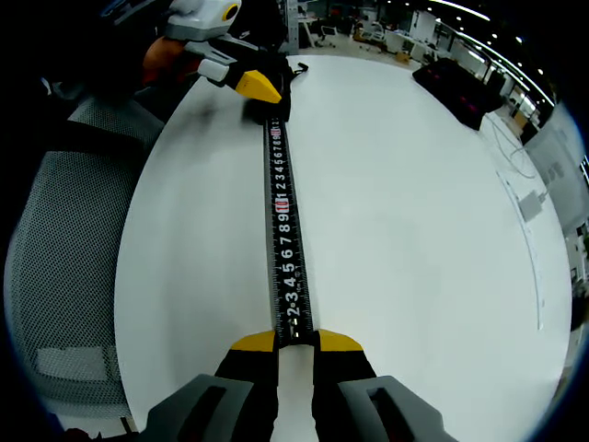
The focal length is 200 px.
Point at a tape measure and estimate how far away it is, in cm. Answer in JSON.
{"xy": [289, 289], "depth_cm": 11.7}
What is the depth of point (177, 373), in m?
0.110
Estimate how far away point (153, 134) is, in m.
0.231
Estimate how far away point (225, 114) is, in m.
0.235
